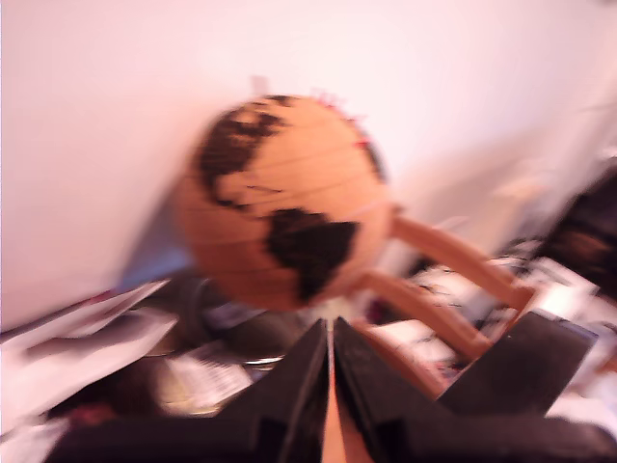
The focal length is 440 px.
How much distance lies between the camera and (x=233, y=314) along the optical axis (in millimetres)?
598

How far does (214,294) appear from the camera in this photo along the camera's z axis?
0.624m

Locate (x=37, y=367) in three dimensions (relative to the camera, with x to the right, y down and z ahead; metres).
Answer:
(-0.265, 0.134, 0.423)

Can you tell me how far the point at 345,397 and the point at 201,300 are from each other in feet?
1.753

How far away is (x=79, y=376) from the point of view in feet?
1.332

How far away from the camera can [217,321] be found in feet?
1.911

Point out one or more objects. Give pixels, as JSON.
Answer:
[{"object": "orange globe", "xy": [281, 200]}]

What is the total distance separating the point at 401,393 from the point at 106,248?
0.560 metres

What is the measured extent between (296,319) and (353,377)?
53.4 cm

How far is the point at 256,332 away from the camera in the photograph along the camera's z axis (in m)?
0.583

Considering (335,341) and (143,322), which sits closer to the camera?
(335,341)

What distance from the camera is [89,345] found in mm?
449

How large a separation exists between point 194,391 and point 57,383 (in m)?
0.144

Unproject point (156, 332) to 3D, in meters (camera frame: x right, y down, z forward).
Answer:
(-0.155, 0.103, 0.437)

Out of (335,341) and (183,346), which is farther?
(183,346)

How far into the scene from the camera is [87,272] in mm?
570

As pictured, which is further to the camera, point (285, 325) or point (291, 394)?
point (285, 325)

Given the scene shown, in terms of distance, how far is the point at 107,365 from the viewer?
16.31 inches
